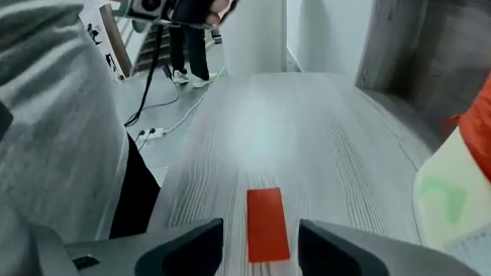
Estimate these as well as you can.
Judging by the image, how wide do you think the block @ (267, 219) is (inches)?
1.2 in
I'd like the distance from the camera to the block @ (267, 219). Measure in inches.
4.6 in
